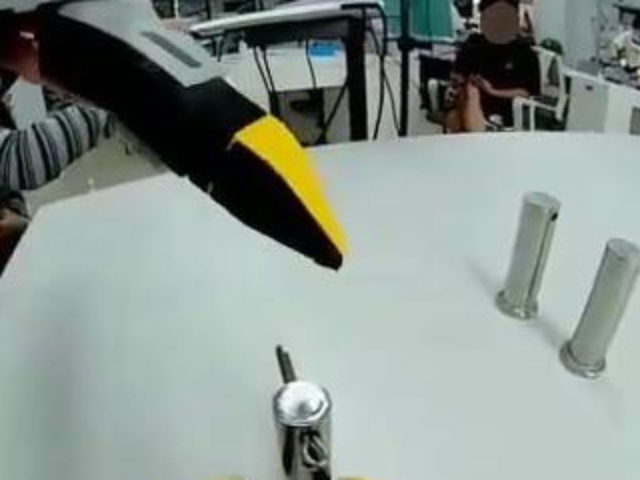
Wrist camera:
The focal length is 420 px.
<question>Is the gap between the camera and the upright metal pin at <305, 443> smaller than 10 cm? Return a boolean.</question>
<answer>True</answer>
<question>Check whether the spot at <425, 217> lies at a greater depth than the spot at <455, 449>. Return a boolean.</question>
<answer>True</answer>
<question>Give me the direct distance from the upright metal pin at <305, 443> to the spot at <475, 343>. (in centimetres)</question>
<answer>About 13.5 cm.</answer>
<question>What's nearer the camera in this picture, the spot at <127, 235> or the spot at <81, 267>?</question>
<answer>The spot at <81, 267> is nearer.</answer>
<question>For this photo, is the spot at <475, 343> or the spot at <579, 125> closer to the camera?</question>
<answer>It looks like the spot at <475, 343> is nearer.</answer>
